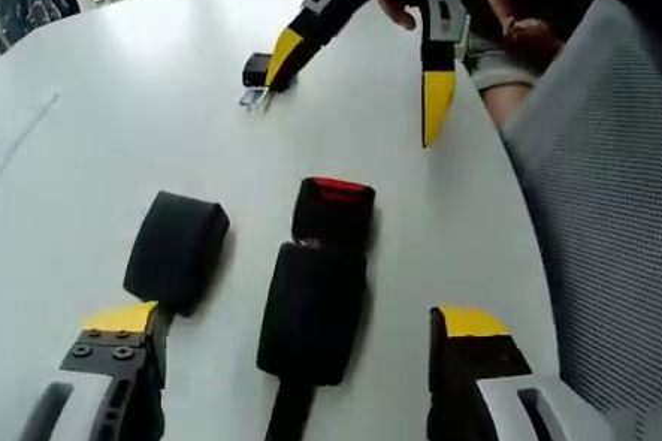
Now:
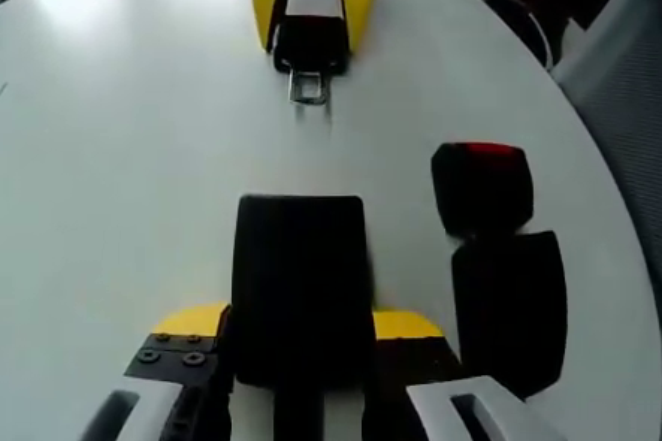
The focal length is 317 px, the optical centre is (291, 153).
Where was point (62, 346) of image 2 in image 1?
[46, 253]
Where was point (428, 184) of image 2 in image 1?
[291, 203]
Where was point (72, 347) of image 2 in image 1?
[51, 254]
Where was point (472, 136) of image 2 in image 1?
[354, 175]
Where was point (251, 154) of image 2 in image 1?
[185, 165]
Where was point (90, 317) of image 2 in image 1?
[67, 240]
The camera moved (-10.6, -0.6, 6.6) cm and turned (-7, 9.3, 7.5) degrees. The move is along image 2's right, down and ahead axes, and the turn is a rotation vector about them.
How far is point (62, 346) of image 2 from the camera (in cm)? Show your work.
In image 1: (46, 253)
Lens distortion: too large to triangulate
Estimated depth: about 10.1 cm
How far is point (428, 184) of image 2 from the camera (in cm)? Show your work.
In image 1: (291, 203)
Lens distortion: too large to triangulate
Estimated depth: about 15.7 cm
